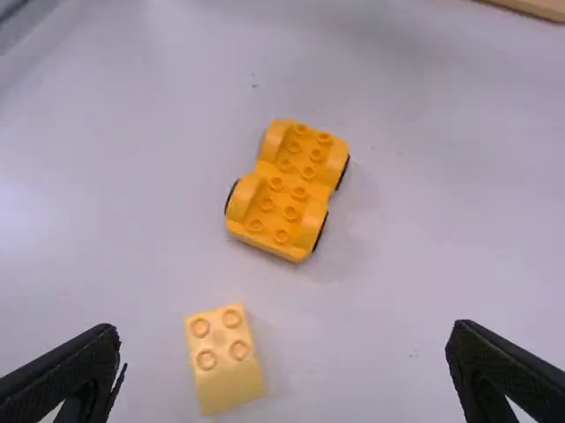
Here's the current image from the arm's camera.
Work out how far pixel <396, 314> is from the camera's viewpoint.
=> 211 mm
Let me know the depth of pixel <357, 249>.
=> 229 mm
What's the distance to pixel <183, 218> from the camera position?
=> 227 mm
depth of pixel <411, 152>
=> 271 mm
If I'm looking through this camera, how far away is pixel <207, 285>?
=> 209 mm
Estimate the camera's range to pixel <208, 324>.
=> 176 mm
